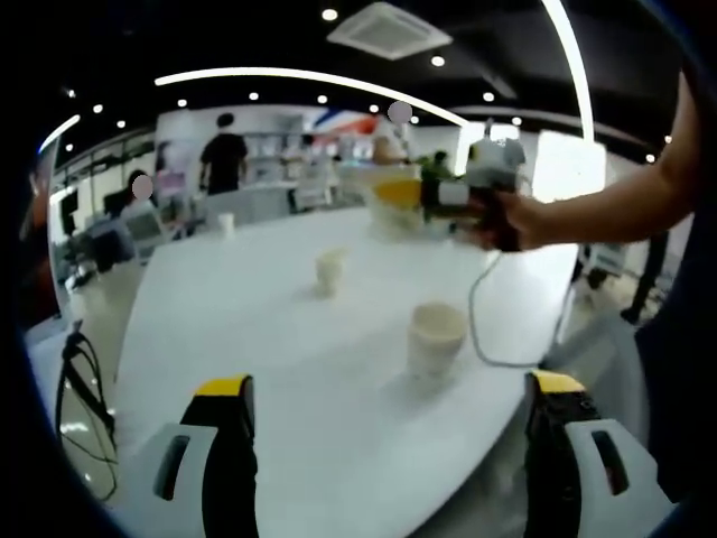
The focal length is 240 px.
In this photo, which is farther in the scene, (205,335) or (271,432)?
(205,335)

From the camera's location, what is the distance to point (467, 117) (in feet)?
17.762

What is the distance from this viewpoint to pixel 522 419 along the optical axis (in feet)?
0.820

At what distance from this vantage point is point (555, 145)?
3.928 metres

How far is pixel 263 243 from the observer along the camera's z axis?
2.718 ft

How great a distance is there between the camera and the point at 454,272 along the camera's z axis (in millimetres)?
690

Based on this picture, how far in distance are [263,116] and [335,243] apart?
575.7 centimetres

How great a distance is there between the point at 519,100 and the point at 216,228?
642.9 centimetres

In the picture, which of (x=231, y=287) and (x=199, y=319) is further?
(x=231, y=287)

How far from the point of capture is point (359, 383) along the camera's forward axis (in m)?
0.318

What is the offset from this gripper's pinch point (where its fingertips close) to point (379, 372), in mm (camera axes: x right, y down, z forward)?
(-1, 94, 215)

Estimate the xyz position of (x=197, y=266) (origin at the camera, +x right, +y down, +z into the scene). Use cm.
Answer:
(-60.6, -3.3, 61.7)

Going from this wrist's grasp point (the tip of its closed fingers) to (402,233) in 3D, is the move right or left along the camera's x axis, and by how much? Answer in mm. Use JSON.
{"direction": "right", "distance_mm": 29}

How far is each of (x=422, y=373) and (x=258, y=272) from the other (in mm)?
523

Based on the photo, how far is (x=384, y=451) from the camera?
0.223 metres

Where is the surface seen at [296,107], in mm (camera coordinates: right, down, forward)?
(-2181, -4329, 4707)

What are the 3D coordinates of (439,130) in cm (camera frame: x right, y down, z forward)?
(176.5, -441.9, 614.0)

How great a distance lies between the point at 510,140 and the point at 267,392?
1.551 ft

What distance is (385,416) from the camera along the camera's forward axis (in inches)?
10.61

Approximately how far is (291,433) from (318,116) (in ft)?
22.606

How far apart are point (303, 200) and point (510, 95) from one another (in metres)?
5.085

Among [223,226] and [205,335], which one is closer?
[205,335]

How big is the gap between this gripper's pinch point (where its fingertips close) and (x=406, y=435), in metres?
0.189

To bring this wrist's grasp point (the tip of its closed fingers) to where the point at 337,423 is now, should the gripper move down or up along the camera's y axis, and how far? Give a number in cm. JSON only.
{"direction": "down", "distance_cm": 13.2}

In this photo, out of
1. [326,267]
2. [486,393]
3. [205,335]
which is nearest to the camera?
[486,393]

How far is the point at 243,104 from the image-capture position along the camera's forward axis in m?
3.812

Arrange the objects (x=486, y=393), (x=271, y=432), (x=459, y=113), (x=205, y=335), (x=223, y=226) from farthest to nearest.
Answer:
(x=459, y=113) > (x=223, y=226) > (x=205, y=335) > (x=486, y=393) > (x=271, y=432)
